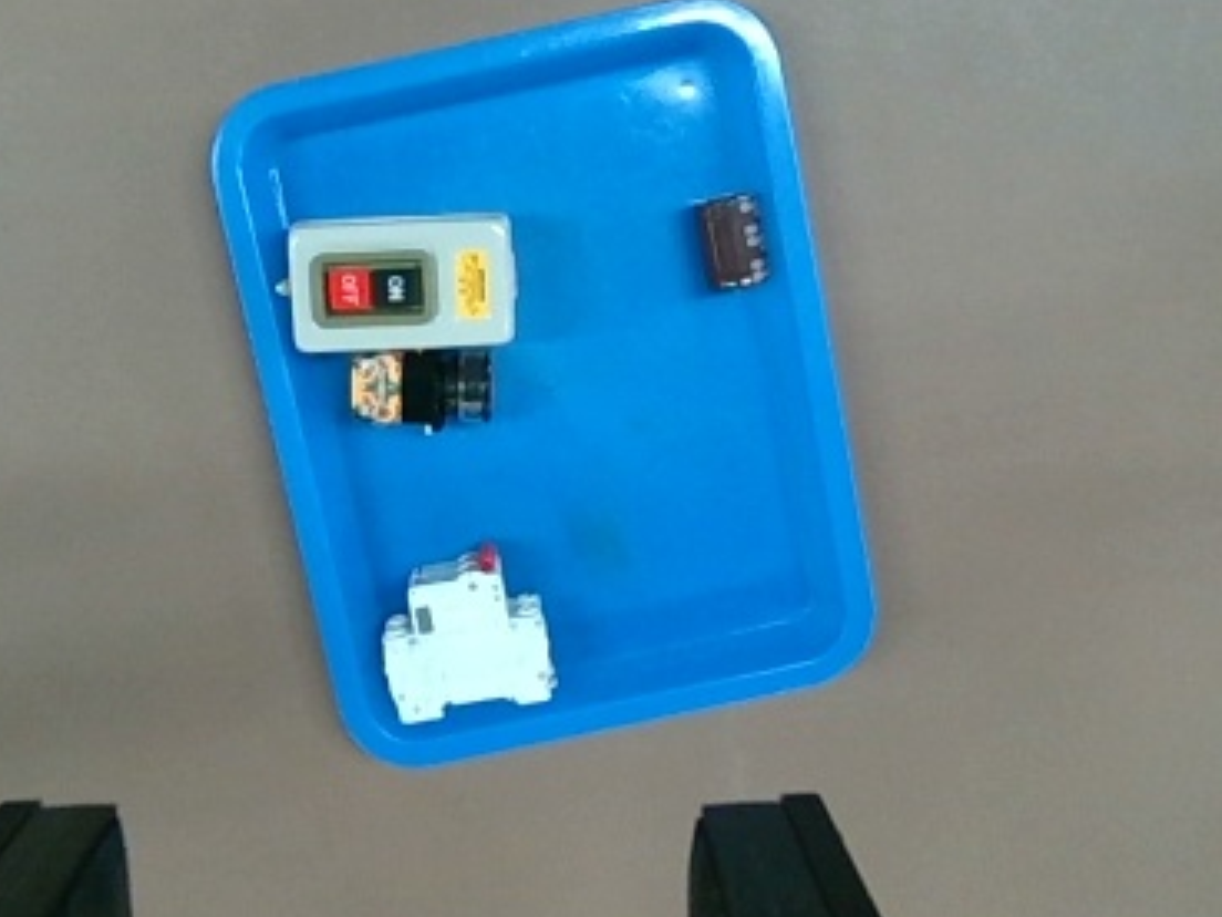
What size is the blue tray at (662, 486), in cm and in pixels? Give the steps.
Real span ≈ 32.9 cm
Opposite edges: (479, 40), (620, 724)
Span in the image = √((620 - 479)² + (724 - 40)²) = 698 px
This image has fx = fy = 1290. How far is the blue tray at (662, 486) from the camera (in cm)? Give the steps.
Depth = focal length · real span / span in the image = 1290 · 32.9 / 698 = 60.8 cm
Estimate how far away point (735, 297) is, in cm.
62.5
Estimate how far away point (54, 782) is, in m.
0.660
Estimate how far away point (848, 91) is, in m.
0.614
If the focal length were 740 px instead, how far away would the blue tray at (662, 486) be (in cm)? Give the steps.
Depth = focal length · real span / span in the image = 740 · 32.9 / 698 = 34.9 cm
